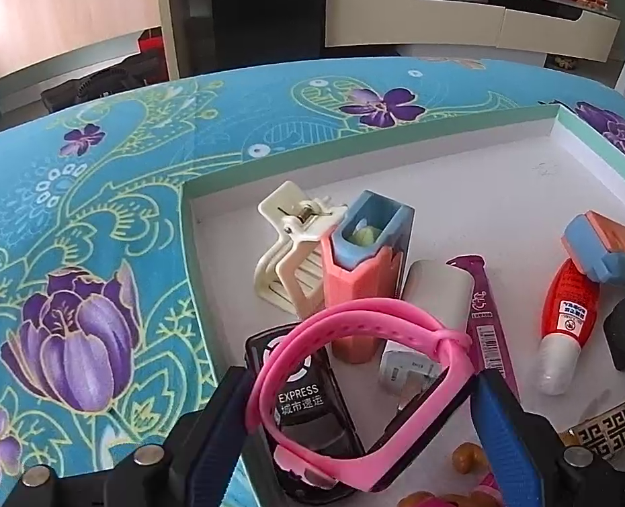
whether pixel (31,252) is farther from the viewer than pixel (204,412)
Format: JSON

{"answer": true}

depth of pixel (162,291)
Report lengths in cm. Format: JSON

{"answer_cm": 21}

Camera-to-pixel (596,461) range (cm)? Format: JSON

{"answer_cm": 6}

